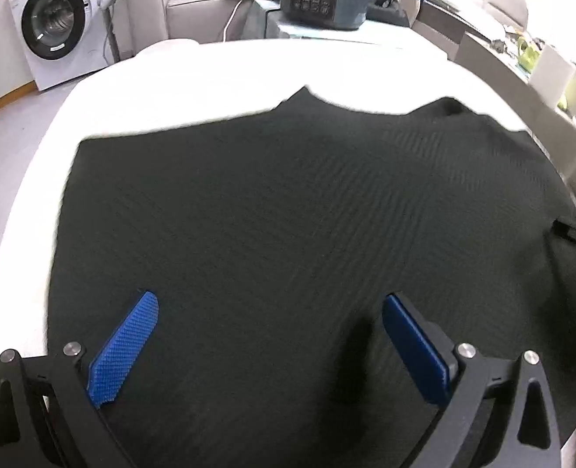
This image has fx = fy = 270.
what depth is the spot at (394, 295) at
about 0.112 m
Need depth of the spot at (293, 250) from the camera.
about 0.143 m
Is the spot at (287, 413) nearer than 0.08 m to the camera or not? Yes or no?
no
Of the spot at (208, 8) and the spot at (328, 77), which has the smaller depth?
the spot at (328, 77)
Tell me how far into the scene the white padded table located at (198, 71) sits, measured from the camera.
about 0.247 m
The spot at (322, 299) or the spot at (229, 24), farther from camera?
the spot at (229, 24)
